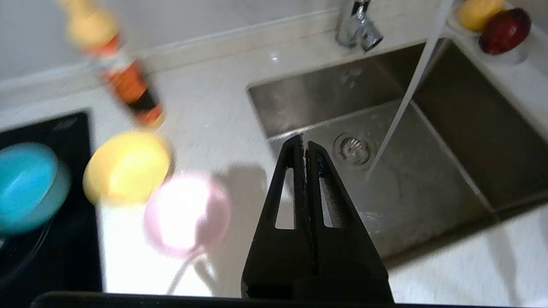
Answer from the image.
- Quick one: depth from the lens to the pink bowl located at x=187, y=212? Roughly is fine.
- 44 cm
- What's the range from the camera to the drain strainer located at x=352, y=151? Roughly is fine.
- 74 cm
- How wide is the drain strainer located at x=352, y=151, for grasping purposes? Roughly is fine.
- 10 cm
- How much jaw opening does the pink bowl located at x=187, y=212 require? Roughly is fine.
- 12 cm
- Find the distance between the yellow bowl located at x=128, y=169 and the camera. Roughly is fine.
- 46 cm
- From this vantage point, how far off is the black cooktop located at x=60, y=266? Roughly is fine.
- 39 cm
